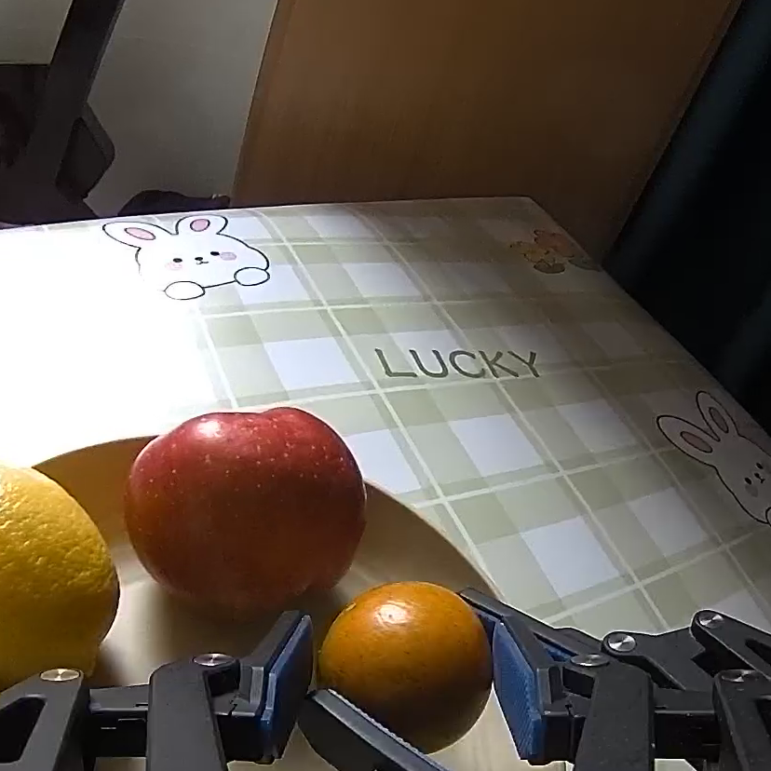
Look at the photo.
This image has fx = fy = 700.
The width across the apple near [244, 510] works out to 6.7 cm.
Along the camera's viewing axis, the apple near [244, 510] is 17.5 cm out.
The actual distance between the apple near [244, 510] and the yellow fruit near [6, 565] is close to 6.2 cm.
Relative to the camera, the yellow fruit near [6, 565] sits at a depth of 14.0 cm.
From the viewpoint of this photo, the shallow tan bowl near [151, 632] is 19.4 cm away.
